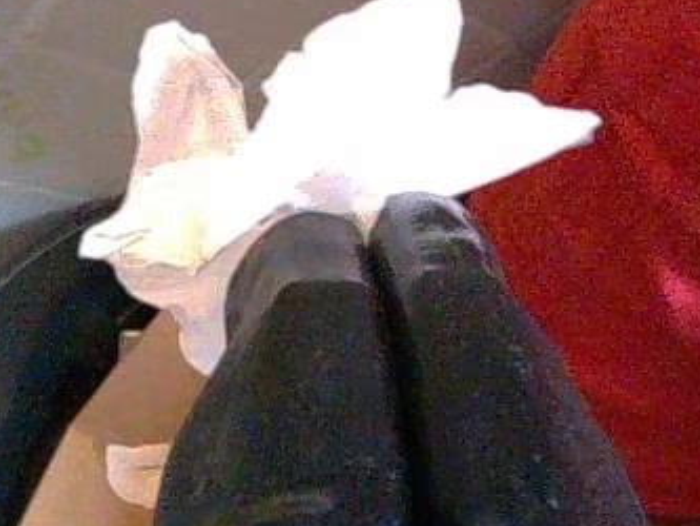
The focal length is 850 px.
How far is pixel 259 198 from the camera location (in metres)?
0.105

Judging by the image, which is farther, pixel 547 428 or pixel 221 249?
pixel 221 249

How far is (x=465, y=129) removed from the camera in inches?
4.34

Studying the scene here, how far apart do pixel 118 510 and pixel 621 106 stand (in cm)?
40.7

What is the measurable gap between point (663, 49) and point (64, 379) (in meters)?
0.416

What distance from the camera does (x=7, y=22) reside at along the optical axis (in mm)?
309

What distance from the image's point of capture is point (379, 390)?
2.43 inches

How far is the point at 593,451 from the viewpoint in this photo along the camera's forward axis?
6.2 cm

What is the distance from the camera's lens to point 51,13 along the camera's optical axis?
31.1cm

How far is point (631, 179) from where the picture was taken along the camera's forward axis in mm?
308

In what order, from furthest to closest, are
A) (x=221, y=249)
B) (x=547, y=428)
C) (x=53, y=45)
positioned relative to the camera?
(x=53, y=45), (x=221, y=249), (x=547, y=428)

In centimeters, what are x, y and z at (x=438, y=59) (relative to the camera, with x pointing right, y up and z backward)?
(1.2, 2.7, -11.1)

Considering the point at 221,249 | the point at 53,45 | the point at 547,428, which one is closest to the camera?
the point at 547,428

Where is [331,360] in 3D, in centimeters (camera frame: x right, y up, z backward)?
(-0.1, -0.7, -6.2)

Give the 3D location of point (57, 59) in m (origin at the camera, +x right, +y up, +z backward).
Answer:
(-0.119, 0.083, -0.337)

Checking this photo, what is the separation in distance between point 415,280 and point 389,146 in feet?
0.115

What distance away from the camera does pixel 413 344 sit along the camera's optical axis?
0.222ft

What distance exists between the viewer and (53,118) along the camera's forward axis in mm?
376

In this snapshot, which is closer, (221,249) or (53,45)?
(221,249)

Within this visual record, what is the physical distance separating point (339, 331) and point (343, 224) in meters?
0.030

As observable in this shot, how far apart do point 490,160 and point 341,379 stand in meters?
0.059
